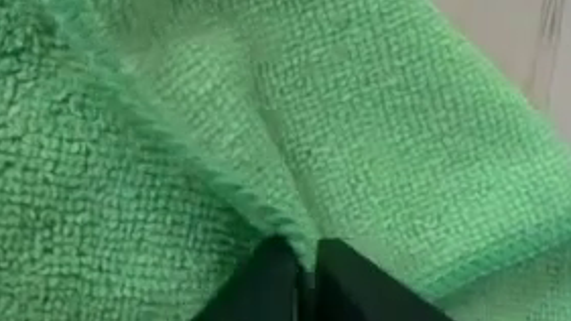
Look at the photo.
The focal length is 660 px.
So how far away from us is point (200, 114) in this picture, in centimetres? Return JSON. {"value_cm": 11.5}
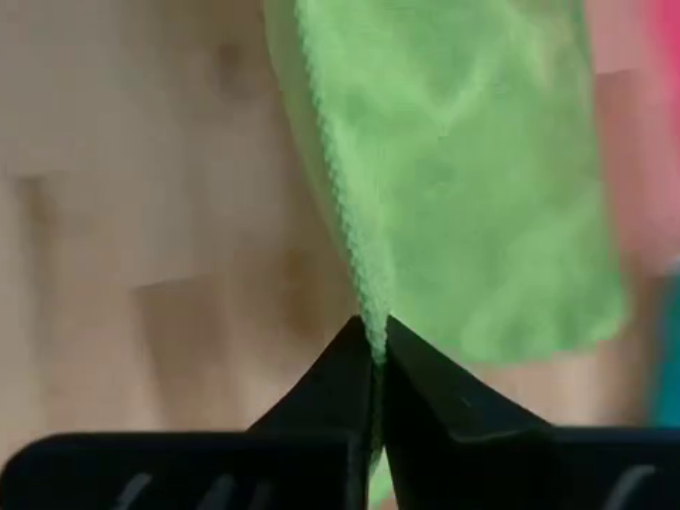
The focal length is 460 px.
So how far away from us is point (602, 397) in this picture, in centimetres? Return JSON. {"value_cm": 25.7}
